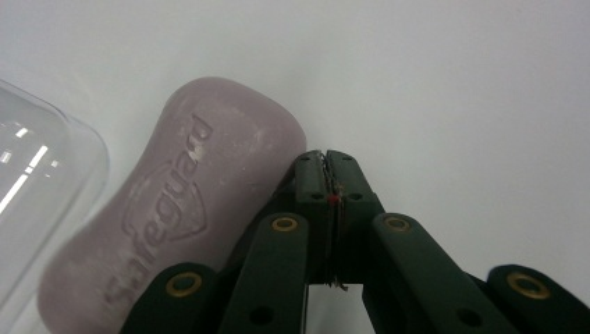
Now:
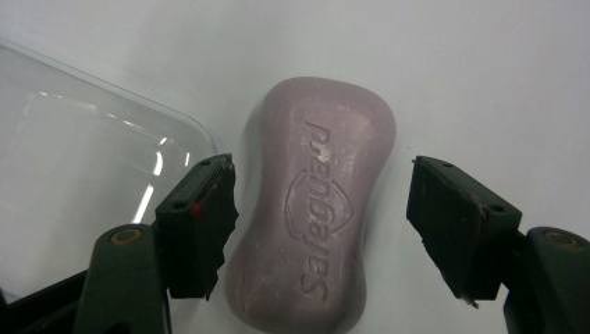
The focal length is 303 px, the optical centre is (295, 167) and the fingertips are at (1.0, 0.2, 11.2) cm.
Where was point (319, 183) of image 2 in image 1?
[178, 181]
